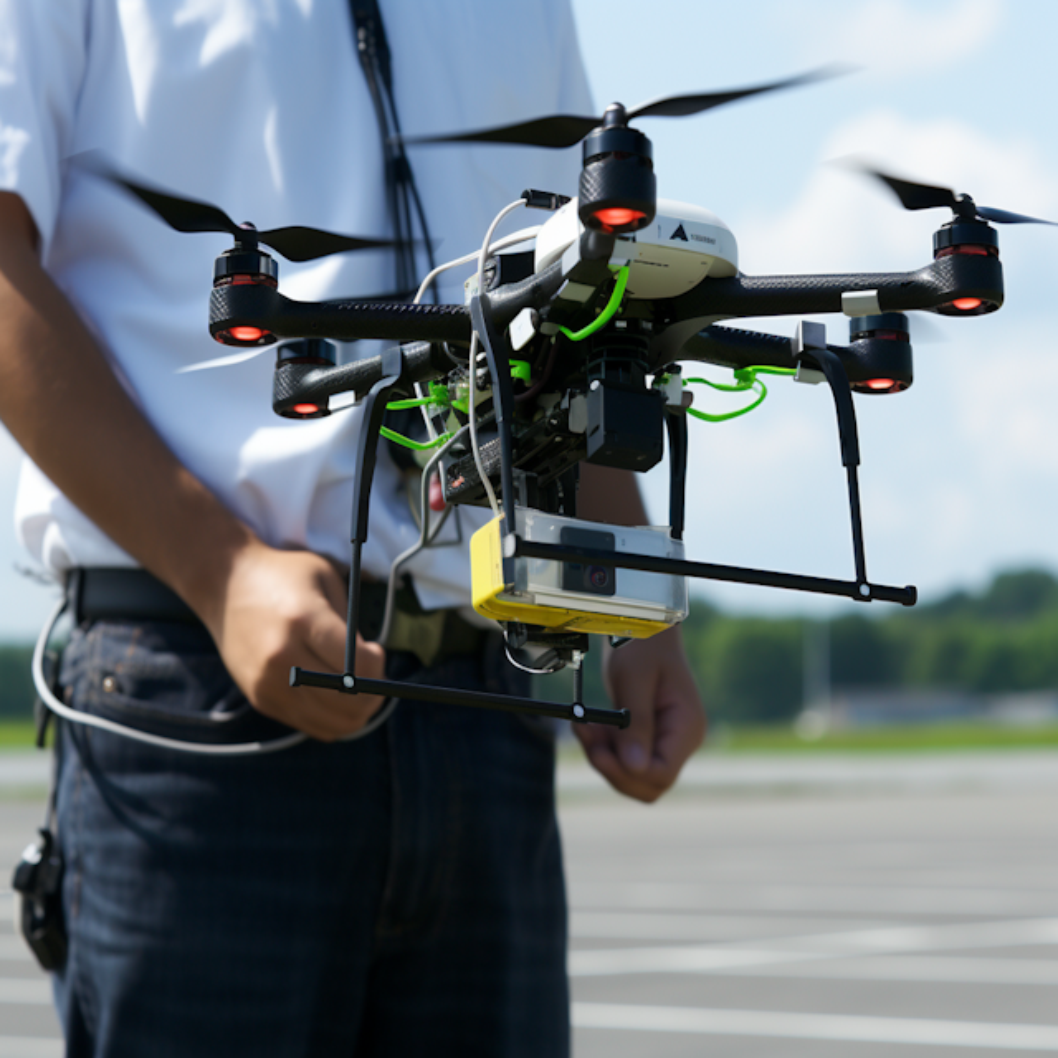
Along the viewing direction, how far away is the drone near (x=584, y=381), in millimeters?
1262 millimeters
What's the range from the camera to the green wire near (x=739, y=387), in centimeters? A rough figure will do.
137 centimeters
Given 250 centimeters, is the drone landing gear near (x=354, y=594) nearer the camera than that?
yes
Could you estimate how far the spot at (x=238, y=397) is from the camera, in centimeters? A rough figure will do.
202 centimeters
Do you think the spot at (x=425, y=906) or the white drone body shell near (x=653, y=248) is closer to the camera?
the white drone body shell near (x=653, y=248)
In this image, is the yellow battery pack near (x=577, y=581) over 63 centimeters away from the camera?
yes
